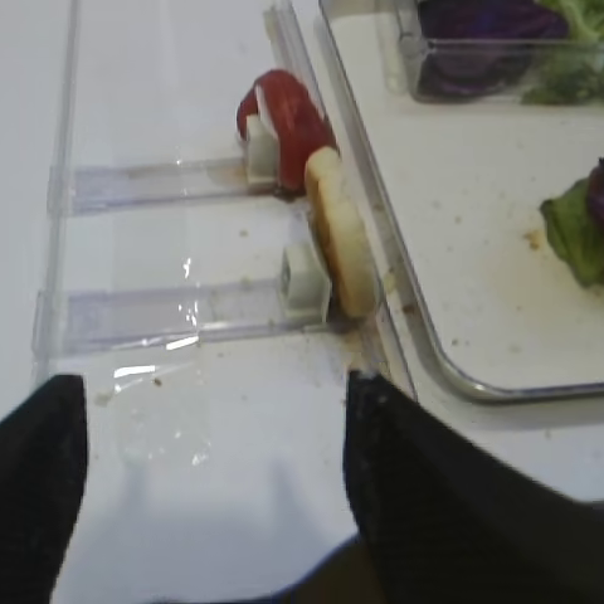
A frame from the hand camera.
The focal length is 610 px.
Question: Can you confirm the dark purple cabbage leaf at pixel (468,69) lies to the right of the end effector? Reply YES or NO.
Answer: YES

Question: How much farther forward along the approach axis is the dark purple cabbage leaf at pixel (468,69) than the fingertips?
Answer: 34.0 centimetres

